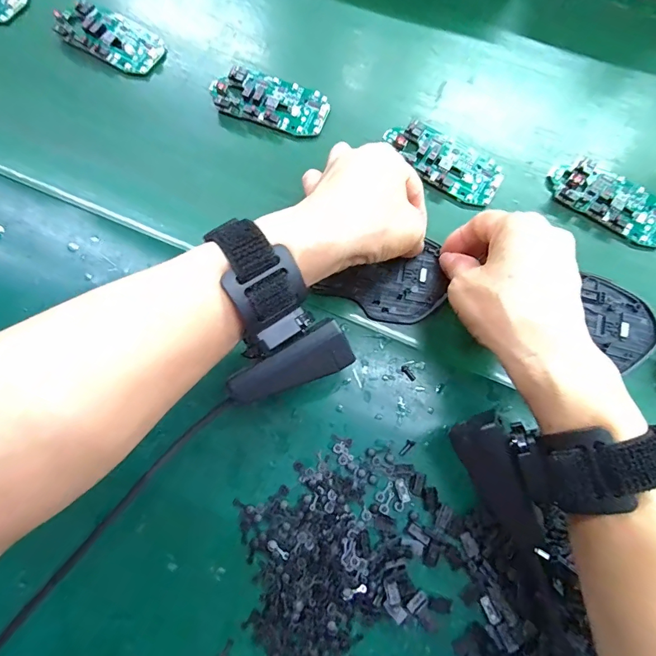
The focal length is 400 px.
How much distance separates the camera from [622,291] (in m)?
0.300

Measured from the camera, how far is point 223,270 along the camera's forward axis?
18.3 cm

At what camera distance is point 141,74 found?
337 mm

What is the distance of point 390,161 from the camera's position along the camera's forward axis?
244 millimetres

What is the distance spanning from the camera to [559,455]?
7.25 inches

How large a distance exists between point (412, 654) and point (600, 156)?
1.264 feet

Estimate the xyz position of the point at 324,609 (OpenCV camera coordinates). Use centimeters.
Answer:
(-0.2, 16.8, 24.1)

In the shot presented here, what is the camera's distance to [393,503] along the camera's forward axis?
257 millimetres

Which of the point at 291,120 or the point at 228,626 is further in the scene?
the point at 291,120

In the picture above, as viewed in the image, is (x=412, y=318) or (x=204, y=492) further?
(x=412, y=318)

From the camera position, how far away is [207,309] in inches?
7.15

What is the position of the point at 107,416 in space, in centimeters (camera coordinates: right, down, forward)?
(-9.0, 3.6, 16.5)

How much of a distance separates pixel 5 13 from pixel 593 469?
53.5cm

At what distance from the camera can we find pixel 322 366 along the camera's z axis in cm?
22.6

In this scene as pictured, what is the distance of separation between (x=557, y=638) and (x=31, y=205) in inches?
17.95

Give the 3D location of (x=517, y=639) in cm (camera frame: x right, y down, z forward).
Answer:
(11.0, 18.1, 23.5)

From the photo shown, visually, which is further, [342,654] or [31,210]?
[31,210]

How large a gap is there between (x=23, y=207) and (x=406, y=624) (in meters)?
0.392

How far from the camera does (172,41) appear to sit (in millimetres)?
347

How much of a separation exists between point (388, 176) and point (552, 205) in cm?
16.9

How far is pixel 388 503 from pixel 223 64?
0.370m
